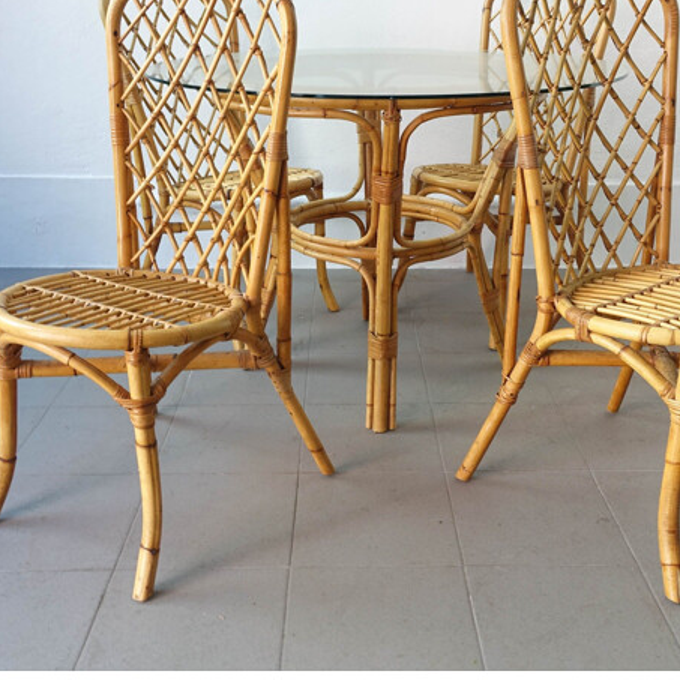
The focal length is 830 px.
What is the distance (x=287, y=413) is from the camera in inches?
82.4

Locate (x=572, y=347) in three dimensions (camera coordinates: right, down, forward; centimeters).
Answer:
(67, 2, 239)

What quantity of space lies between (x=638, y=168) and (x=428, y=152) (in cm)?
80

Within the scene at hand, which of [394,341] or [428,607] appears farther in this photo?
[394,341]

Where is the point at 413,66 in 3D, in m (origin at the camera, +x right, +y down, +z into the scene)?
(0.19, -0.69, 2.05)

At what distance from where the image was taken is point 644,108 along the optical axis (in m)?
2.87

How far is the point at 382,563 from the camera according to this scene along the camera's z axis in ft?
5.07

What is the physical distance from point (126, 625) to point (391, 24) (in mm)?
2120

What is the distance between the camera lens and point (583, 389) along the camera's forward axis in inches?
86.6

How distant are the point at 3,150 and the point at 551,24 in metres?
2.02

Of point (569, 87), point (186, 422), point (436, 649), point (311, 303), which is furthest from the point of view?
point (311, 303)

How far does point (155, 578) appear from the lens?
4.95 feet

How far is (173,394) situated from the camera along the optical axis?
7.13 ft

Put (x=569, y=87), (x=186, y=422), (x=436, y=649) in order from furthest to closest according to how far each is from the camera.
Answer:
(x=186, y=422) → (x=569, y=87) → (x=436, y=649)

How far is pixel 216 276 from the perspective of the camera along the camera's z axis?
5.53ft

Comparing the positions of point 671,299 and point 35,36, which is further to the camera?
point 35,36

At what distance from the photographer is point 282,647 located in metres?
1.36

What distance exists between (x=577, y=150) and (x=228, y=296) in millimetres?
785

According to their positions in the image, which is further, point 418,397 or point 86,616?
point 418,397

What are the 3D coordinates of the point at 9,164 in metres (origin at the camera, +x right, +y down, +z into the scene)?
(-1.17, -0.63, 2.96)

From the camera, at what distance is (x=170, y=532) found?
1.65 metres

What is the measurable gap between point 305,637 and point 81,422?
2.96ft

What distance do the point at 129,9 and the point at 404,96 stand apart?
1.49 meters
